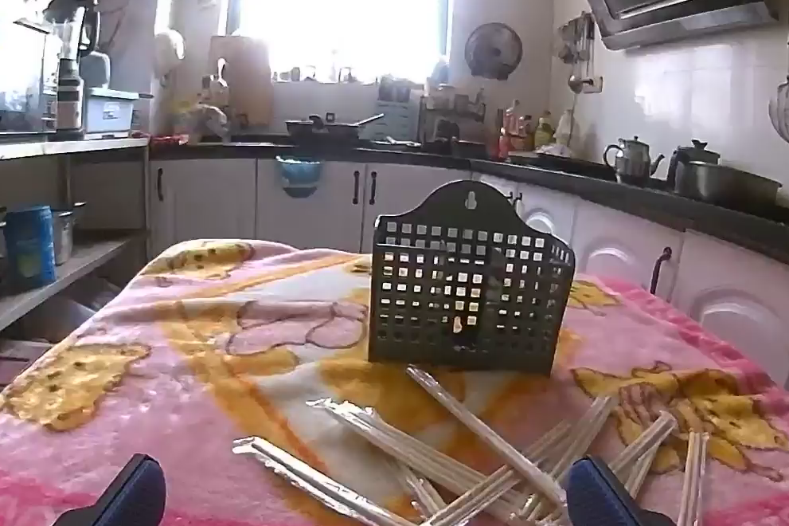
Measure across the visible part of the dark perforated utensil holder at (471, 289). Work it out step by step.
True span ≈ 17.6 cm
Opposite edges: (371, 268), (572, 281)
Span in pixels = √((572 - 371)² + (281 - 268)²) = 201 px
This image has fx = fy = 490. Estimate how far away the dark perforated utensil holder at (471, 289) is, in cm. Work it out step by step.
Distance = focal length × true span / span in pixels = 490 × 17.6 / 201 = 42.9 cm
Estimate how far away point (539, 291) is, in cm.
40.8
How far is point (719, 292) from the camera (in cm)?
61.3
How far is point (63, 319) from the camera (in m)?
1.240
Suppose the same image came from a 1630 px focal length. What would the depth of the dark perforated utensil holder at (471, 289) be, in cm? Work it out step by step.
Distance = focal length × true span / span in pixels = 1630 × 17.6 / 201 = 142.7 cm
